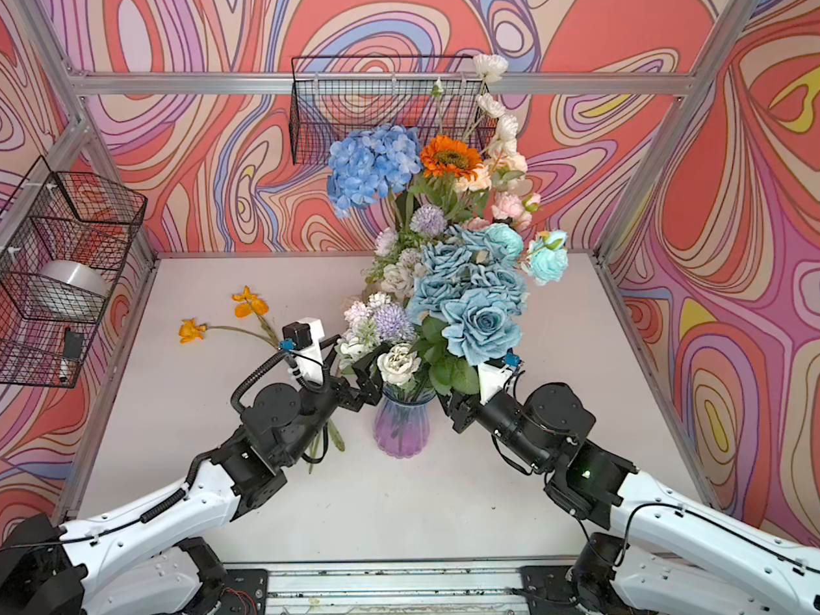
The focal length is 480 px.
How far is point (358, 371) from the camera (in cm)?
63.5
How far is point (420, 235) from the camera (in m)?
0.814
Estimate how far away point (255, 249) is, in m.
1.266
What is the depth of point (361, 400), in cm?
66.8
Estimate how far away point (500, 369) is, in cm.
59.4
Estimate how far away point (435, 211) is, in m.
0.824
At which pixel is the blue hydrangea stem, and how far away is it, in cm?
(362, 169), 72.6 cm
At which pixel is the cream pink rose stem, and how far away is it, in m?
(509, 170), 0.850 m
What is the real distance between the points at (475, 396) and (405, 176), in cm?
33.7
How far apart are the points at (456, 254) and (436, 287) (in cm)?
5.0
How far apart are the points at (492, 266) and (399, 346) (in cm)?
16.8
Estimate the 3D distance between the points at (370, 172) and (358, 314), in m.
0.216
